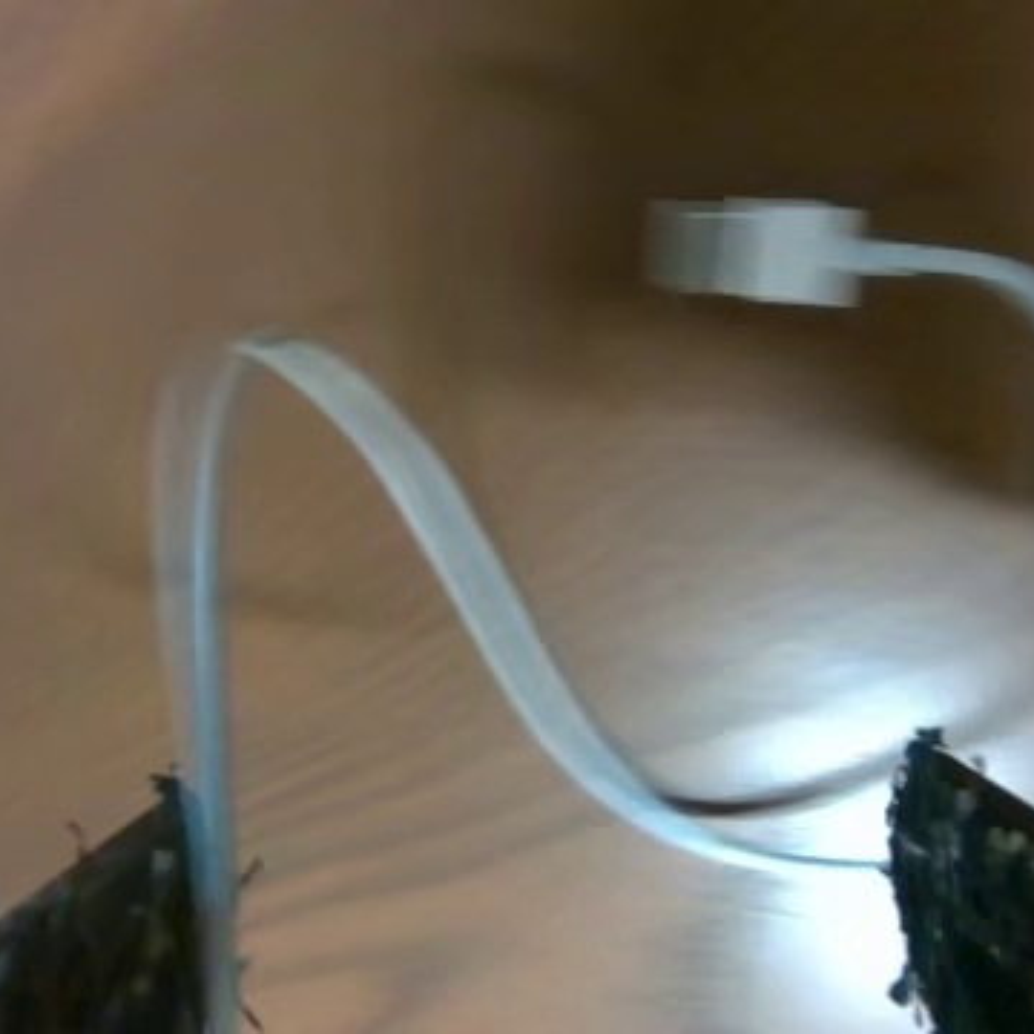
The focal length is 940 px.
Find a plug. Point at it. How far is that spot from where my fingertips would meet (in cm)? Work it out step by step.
Where the fingertips would meet: at (530, 854), depth ≈ 9.5 cm
Plug: at (748, 248), depth ≈ 13.6 cm
Ahead = object depth - fingertip depth = 13.6 - 9.5 = 4.1 cm
Right of the fingertips ≈ 3.2 cm
Down from the fingertips ≈ -7.3 cm
Distance = sqrt(ahead^2 + right^2 + down^2) = sqrt(4.1^2 + 3.2^2 + (-7.3)^2) = 9.0 cm
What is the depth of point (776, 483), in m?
0.142
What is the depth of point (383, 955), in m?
0.195
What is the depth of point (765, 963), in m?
0.161
